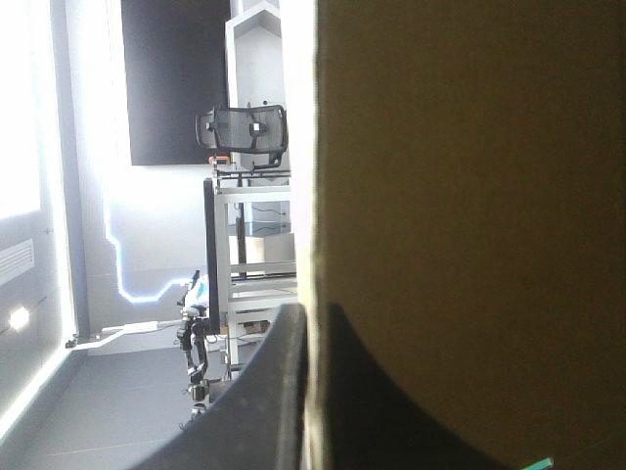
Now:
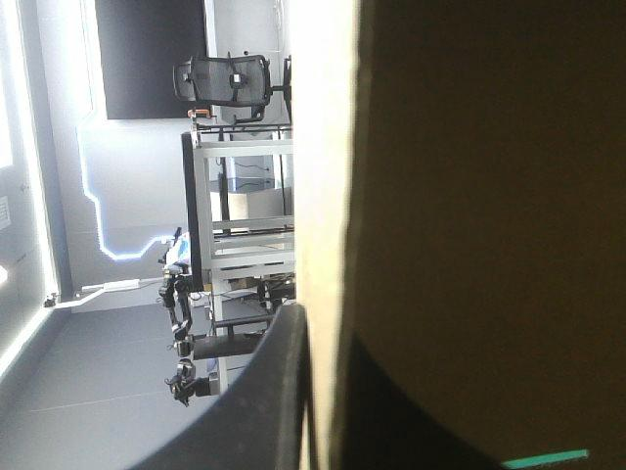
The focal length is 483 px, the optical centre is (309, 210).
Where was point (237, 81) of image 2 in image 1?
[256, 130]
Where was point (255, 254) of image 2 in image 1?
[270, 297]
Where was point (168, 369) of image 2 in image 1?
[183, 415]
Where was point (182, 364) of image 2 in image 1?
[196, 409]
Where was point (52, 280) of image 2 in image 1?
[71, 322]
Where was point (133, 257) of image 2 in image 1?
[151, 299]
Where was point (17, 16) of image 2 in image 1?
[51, 70]
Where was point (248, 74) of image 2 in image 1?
[267, 123]
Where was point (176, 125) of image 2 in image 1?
[198, 171]
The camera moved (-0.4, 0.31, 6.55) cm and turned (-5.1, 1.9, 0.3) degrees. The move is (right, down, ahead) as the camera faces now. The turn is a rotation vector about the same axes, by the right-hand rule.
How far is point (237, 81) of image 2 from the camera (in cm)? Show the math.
Match in image 1: (256, 130)
Lens distortion: small
With the camera's turn undone = (256, 130) rotated by (5.1, -1.9, -0.3) degrees = (238, 85)
Shift in y = 85 − 81 = 4 px, too small to triangulate
Depth by eye ≈ 345.9 cm
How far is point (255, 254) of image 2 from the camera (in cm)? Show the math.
Match in image 1: (270, 297)
Lens distortion: small
With the camera's turn undone = (270, 297) rotated by (5.1, -1.9, -0.3) degrees = (255, 254)
Shift in x = 255 − 255 = 0 px, too small to triangulate
Depth by eye ≈ 210.1 cm
